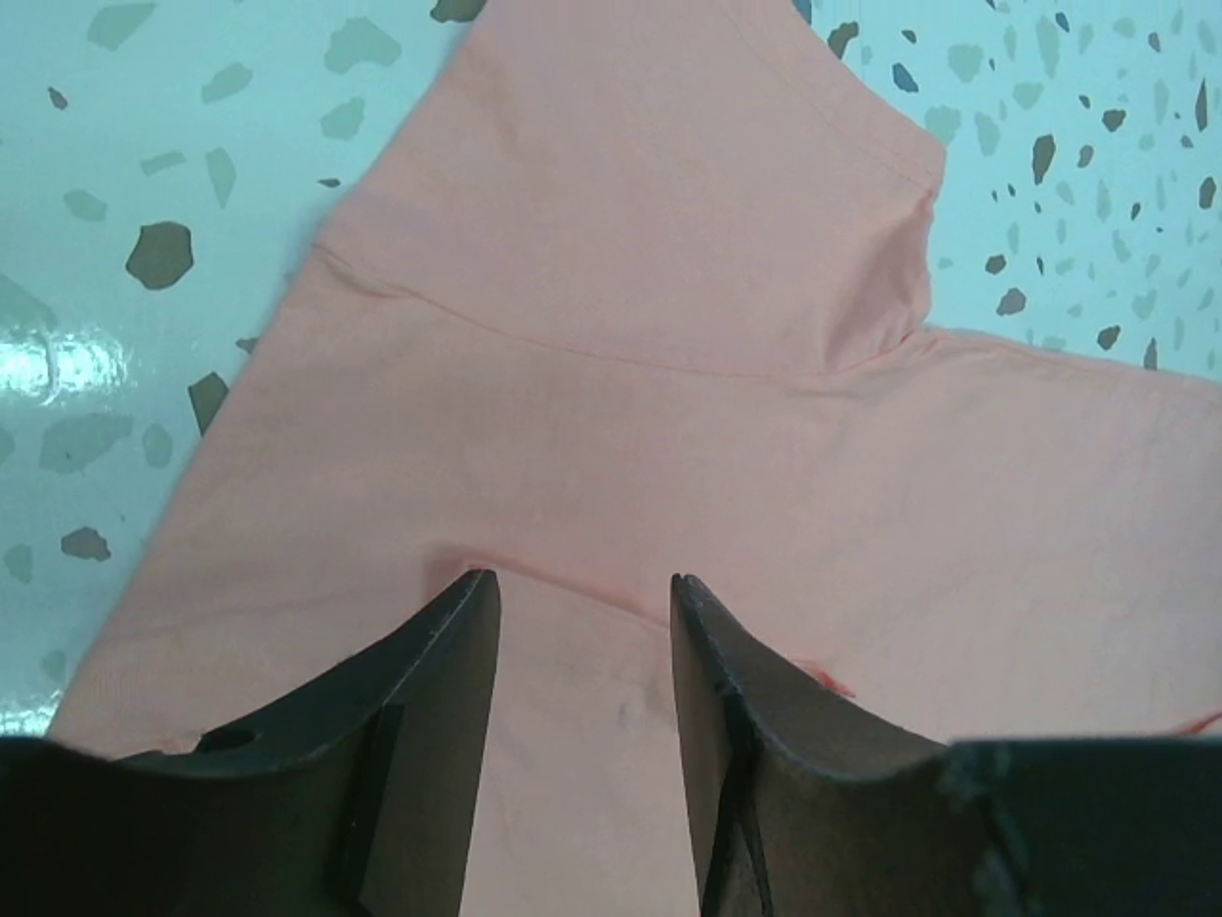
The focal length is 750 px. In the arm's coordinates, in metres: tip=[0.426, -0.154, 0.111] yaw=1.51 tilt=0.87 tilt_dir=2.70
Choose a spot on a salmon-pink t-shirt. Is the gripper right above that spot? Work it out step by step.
Salmon-pink t-shirt: at (600, 348)
Spot straight below the gripper: (465, 526)
Offset right in the image ~ 0.047 m
Offset up in the image ~ 0.058 m
Image right, in the arm's axes = (cos(yaw), sin(yaw)) = (cos(1.51), sin(1.51)) = (0.061, 0.998)
Image up, in the arm's axes = (-sin(yaw), cos(yaw)) = (-0.998, 0.061)
Move = offset right * image right + offset up * image up = 0.047 * (0.061, 0.998) + 0.058 * (-0.998, 0.061) = (-0.055, 0.050) m
Goal = tip + move = (0.426, -0.154) + (-0.055, 0.050) = (0.371, -0.104) m
Length of the move = sqrt((-0.055)**2 + 0.050**2) = 0.074 m
Lined up (within 0.02 m)? 0.074 >= 0.02, so no
